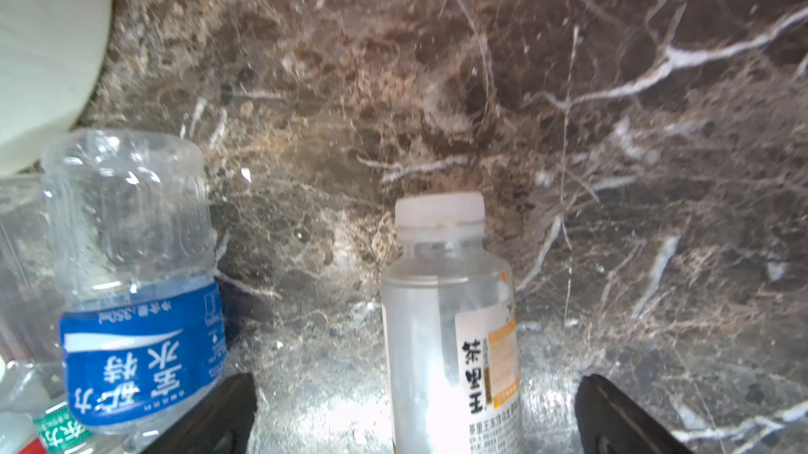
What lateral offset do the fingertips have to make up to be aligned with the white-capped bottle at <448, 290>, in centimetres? 1.3 centimetres to the right
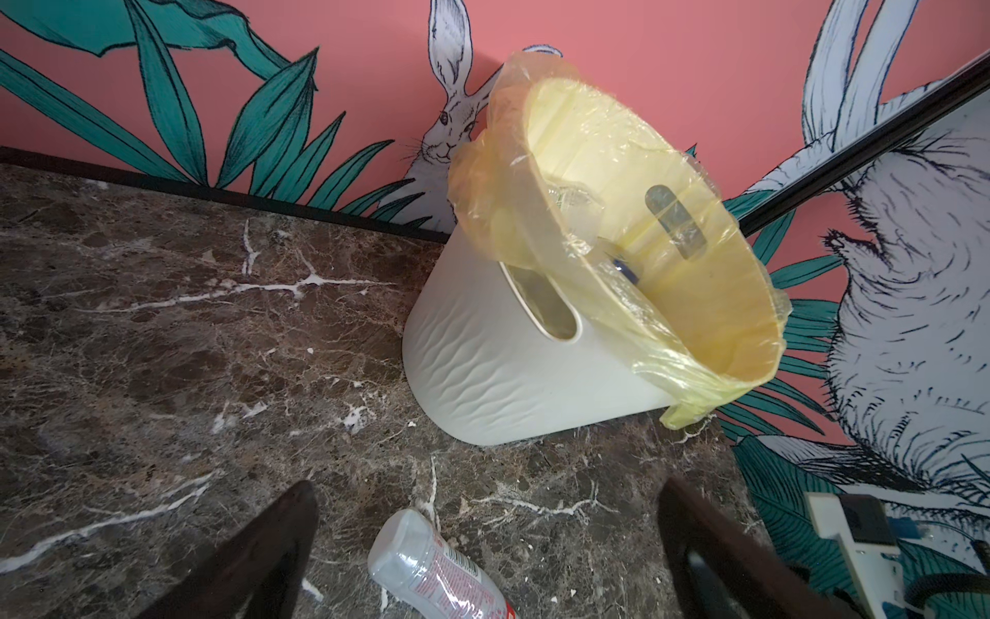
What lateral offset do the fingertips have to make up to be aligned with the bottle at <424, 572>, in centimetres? 5.1 centimetres to the left
